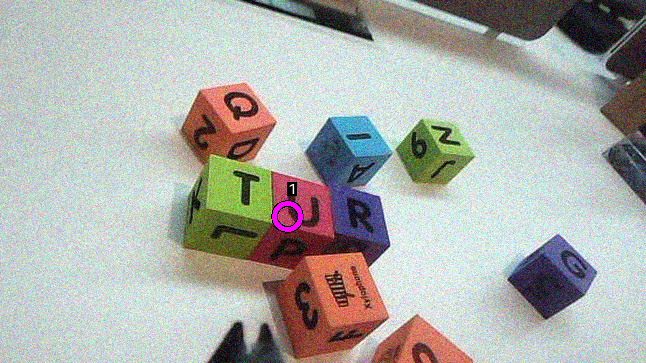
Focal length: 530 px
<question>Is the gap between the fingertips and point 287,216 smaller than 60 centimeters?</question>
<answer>Yes</answer>
